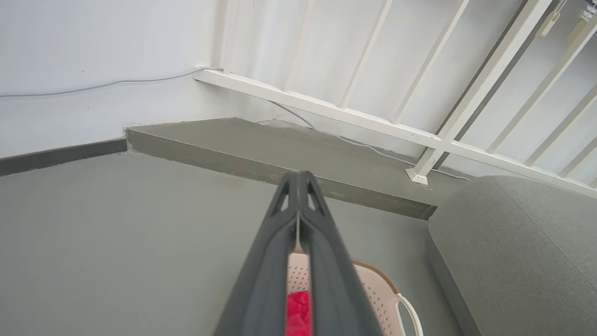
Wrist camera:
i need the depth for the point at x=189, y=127 approximately 0.802 metres
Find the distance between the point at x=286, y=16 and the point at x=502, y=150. approximately 0.945 metres
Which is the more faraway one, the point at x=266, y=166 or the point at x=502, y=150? the point at x=502, y=150
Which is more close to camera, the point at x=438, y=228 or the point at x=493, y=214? the point at x=493, y=214
